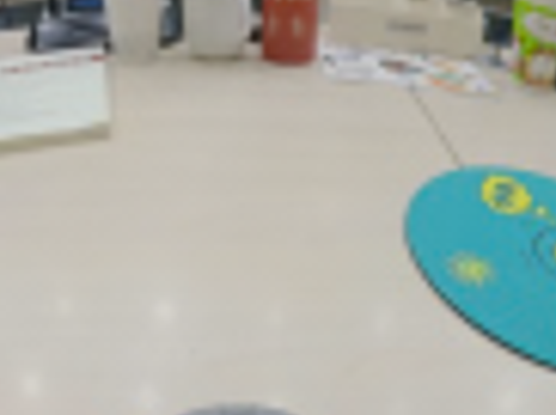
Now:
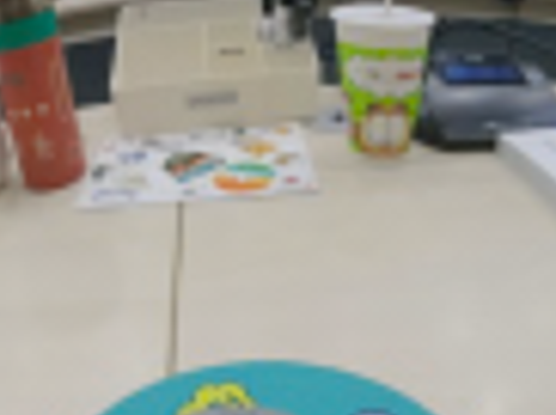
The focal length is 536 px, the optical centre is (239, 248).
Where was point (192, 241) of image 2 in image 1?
[431, 107]
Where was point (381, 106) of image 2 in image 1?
[544, 50]
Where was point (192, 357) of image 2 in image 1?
[472, 160]
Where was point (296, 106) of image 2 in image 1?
[464, 46]
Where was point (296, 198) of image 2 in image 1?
[488, 98]
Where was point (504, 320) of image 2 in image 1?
out of view
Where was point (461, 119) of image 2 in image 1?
out of view
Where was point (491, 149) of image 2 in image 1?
out of view
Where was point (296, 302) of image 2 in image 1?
[519, 148]
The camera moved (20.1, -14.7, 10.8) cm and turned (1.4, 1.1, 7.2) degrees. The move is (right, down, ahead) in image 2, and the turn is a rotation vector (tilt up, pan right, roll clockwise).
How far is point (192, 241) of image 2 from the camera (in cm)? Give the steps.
In image 1: (431, 107)
Lens distortion: too large to triangulate
Depth by eye ≈ 40.0 cm
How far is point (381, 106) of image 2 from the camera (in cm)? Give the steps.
In image 1: (544, 50)
Lens distortion: too large to triangulate
Depth by eye ≈ 43.7 cm
